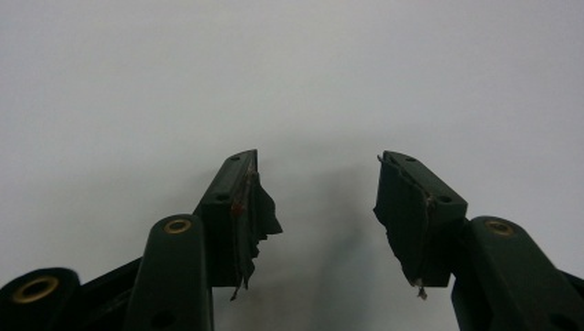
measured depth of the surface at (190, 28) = 17.4 cm
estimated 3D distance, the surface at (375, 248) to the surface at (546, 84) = 13.5 cm
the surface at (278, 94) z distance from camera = 15.2 cm
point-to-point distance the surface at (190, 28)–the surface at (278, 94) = 7.2 cm
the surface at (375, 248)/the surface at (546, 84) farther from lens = the surface at (546, 84)
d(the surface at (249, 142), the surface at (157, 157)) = 4.2 cm
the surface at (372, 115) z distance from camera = 14.8 cm
